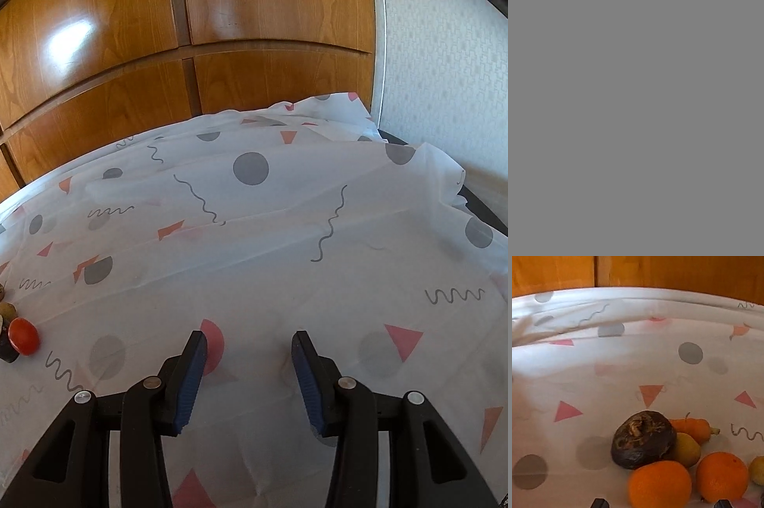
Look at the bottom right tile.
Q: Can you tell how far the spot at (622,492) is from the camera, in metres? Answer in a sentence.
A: The spot at (622,492) is at a depth of 0.154m.
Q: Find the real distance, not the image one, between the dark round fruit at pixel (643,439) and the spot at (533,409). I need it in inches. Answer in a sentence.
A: The real-world distance between the dark round fruit at pixel (643,439) and the spot at (533,409) is approximately 4.5in.
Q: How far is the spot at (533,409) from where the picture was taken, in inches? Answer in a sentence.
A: Seen from the camera, the spot at (533,409) lies at a depth of 8.1in.
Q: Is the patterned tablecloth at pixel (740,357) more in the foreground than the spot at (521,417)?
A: nope
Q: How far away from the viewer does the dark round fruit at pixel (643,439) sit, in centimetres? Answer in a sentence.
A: The dark round fruit at pixel (643,439) lies at roughly 15.5cm from the camera.
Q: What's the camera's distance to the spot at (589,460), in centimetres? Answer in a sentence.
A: The range from the camera to the spot at (589,460) is 17.2cm.
